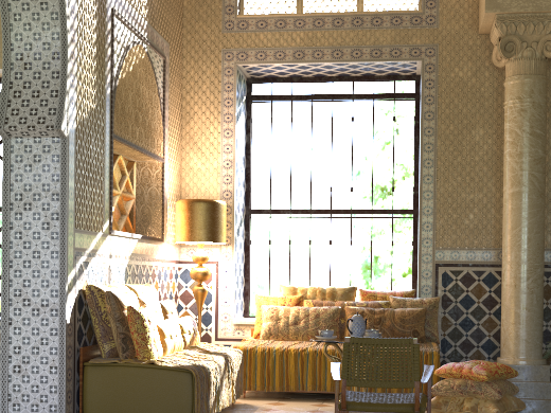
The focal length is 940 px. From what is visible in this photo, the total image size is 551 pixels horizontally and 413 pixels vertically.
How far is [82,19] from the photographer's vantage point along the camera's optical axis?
1027cm

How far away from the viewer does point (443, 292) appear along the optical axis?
1397cm

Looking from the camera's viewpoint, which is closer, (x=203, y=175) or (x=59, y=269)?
(x=59, y=269)

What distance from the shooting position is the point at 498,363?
1182 cm

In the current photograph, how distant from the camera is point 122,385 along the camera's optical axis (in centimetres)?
980

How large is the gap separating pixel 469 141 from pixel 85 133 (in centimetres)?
624

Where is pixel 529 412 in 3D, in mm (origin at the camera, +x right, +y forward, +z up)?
(3408, 12420, -2764)

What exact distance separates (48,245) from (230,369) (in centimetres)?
293

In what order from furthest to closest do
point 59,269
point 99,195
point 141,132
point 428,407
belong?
1. point 141,132
2. point 99,195
3. point 59,269
4. point 428,407

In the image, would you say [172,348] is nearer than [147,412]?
No

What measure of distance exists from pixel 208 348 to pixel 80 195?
2.96m

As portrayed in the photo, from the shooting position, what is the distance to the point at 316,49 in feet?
47.6

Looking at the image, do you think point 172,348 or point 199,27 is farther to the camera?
point 199,27

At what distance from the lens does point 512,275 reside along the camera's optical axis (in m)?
13.0

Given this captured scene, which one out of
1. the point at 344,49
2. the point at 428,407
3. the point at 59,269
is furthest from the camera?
the point at 344,49

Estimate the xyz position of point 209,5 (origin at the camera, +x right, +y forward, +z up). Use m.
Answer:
(-1.02, 14.81, 3.08)

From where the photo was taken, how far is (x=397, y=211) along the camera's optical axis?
1511 cm

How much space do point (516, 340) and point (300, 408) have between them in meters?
3.23

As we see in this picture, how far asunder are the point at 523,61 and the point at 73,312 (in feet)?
23.5

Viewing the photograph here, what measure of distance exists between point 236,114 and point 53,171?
17.6 ft

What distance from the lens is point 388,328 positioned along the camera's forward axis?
13.2m

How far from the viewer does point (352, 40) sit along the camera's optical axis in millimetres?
14445

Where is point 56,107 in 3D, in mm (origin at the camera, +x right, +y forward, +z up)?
(-2222, 9642, 997)
